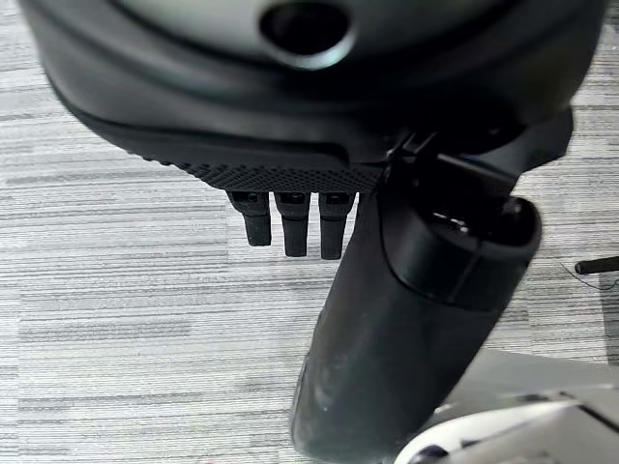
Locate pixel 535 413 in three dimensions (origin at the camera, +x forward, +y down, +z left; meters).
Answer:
(0.097, 0.055, -0.070)

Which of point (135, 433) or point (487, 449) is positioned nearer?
point (487, 449)

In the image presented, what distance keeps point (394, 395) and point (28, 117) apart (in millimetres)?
813

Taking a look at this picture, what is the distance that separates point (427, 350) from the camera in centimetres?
6.6

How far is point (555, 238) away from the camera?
1.709 ft

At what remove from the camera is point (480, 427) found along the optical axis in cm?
9.8

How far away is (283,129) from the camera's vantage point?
5.6cm

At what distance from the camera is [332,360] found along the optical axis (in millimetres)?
85

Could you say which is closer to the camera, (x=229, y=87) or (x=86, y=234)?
(x=229, y=87)

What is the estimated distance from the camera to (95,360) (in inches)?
20.11

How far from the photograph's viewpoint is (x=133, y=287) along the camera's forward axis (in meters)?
0.523

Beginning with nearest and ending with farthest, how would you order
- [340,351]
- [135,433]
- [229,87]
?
[229,87], [340,351], [135,433]

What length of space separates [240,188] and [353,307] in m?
0.052

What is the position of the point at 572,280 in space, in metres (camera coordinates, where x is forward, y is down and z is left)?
(0.516, 0.063, -0.435)

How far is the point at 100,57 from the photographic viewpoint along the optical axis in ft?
0.147

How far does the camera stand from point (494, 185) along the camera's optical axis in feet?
0.199

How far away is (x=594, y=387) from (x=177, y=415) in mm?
577

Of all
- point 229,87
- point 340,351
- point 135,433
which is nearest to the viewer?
point 229,87

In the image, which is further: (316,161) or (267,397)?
(267,397)

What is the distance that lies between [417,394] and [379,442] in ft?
0.119

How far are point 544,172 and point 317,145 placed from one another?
2.048ft

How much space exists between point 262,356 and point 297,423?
41.8 cm

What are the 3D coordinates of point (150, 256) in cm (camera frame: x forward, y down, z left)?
(52.8, 2.1, 31.2)
